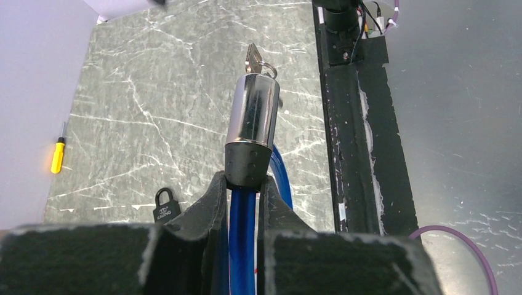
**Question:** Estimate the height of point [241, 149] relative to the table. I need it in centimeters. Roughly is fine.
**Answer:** 37 centimeters

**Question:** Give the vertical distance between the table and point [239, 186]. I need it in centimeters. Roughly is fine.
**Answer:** 37 centimeters

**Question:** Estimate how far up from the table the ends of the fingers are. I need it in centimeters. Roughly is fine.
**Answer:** 34 centimeters

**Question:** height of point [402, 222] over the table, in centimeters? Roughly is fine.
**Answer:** 0 centimeters

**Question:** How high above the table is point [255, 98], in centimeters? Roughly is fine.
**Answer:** 37 centimeters

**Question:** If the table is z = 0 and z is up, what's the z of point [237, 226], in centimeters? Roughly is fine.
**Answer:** 37 centimeters

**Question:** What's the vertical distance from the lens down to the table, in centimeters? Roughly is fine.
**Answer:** 48 centimeters

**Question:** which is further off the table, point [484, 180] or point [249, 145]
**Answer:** point [249, 145]

